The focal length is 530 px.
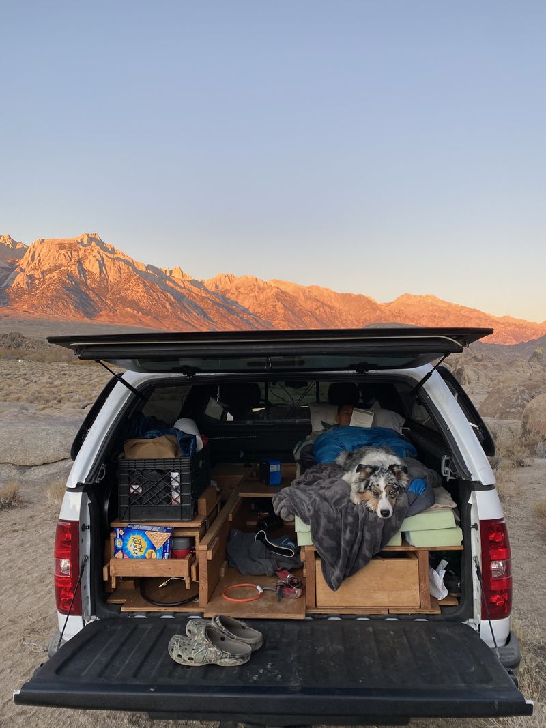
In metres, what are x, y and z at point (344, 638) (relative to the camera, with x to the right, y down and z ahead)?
(0.33, 1.29, 2.48)

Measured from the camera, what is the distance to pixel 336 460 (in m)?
3.80

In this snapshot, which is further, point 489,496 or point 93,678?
point 489,496

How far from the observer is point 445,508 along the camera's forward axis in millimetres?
2895

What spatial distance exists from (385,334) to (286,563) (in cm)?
199

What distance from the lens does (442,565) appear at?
293 cm

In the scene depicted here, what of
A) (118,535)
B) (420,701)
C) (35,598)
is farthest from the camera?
(35,598)

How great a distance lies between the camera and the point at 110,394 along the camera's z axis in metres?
3.09

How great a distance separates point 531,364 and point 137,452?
1581 inches

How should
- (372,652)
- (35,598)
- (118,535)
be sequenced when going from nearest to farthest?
(372,652) < (118,535) < (35,598)

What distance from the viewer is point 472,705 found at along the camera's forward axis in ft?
6.42

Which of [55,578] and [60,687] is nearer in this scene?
[60,687]

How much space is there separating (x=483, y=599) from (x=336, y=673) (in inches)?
32.8

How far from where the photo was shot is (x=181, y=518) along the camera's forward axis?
123 inches

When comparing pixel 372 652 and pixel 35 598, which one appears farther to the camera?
pixel 35 598

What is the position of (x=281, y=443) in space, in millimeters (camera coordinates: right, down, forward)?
(79, 737, 4930)

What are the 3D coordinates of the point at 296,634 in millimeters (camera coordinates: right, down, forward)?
(114, 1307, 2562)

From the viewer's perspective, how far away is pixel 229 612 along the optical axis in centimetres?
281

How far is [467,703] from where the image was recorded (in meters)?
1.96

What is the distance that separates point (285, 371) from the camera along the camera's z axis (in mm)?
3346

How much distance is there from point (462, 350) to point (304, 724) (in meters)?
1.65

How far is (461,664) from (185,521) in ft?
5.30

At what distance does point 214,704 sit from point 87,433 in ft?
5.25
